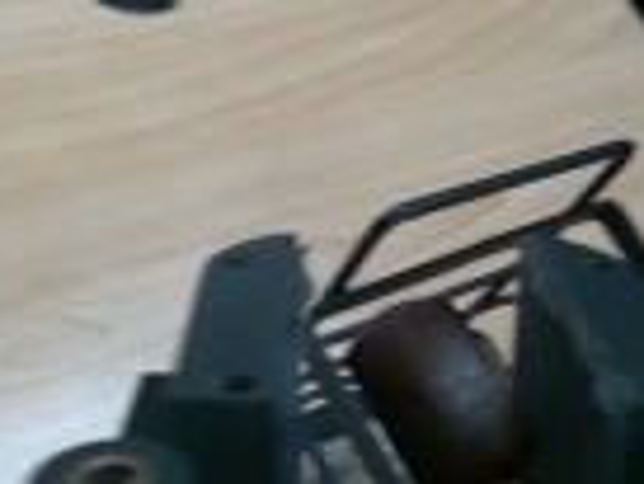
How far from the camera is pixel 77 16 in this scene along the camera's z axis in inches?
14.03

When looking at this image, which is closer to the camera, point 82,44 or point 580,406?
point 580,406

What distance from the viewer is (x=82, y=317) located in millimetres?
293

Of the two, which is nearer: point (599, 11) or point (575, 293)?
point (575, 293)

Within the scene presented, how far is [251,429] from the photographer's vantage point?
80 mm

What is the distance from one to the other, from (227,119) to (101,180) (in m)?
0.06

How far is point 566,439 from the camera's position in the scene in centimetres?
9.1

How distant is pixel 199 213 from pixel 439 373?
0.23 m

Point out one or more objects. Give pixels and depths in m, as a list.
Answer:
- brown-handled utensil [439,392]: 0.103 m

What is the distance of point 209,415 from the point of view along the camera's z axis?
0.08m

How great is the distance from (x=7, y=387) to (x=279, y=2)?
0.20 metres

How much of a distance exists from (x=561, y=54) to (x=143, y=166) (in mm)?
215

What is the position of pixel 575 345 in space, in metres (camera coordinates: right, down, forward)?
(0.023, 0.009, 0.090)

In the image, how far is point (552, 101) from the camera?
437mm

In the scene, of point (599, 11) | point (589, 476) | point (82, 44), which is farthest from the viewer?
point (599, 11)

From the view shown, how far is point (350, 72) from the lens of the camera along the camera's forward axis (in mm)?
396

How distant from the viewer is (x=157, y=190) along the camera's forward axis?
0.33 metres

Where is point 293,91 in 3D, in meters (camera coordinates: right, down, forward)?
(-0.010, -0.054, 0.379)
